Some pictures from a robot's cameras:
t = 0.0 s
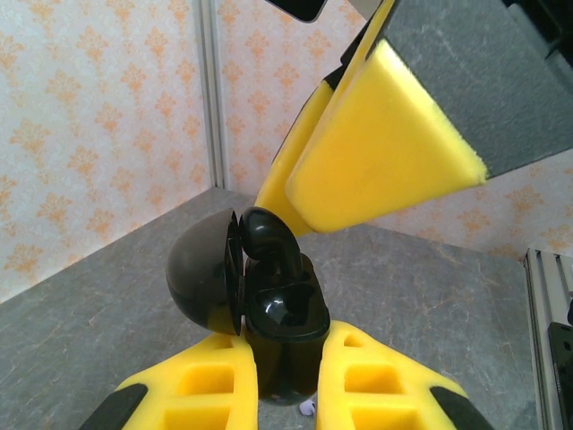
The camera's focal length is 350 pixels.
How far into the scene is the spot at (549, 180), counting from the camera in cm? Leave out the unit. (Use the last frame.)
60.4

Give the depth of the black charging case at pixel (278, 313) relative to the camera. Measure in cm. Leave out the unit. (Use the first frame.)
8.4

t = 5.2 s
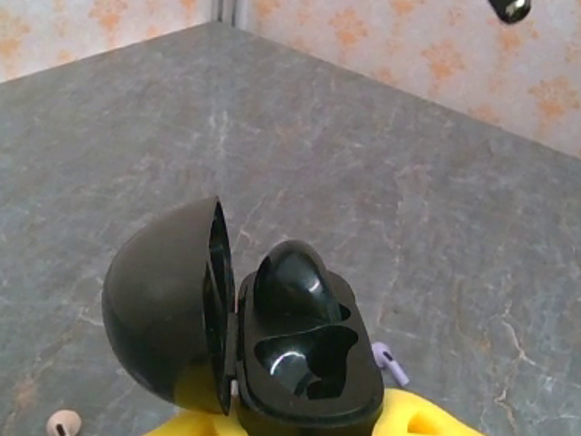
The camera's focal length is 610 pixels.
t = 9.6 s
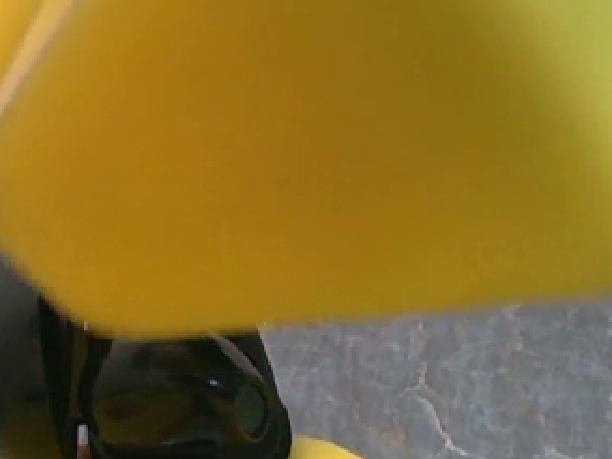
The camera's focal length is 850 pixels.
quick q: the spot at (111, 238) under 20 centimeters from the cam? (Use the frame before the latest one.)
nope

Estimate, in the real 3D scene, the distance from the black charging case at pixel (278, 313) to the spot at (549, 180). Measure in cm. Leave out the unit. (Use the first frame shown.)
70.2

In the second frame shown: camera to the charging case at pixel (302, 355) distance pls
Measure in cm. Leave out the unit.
8.9

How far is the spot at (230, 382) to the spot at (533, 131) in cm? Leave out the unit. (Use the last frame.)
4.8

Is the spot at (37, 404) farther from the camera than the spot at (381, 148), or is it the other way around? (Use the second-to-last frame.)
spot at (381, 148)

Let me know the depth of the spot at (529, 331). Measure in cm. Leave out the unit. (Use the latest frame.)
51.0

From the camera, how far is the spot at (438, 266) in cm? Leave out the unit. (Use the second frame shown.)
46.9

